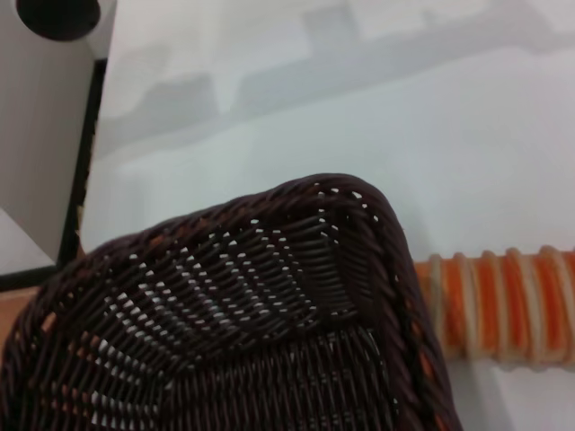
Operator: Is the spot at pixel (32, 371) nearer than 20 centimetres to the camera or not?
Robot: No
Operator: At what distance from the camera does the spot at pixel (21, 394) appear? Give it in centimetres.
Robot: Roughly 25.8 centimetres
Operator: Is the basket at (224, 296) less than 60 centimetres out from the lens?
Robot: Yes
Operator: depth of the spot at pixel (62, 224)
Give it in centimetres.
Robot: Roughly 121.8 centimetres
